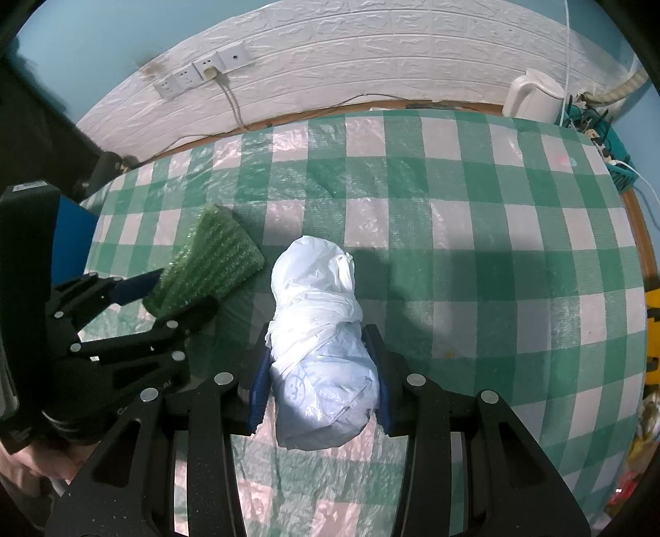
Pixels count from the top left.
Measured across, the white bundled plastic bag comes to 0.034 meters.
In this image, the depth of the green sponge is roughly 0.163 meters.
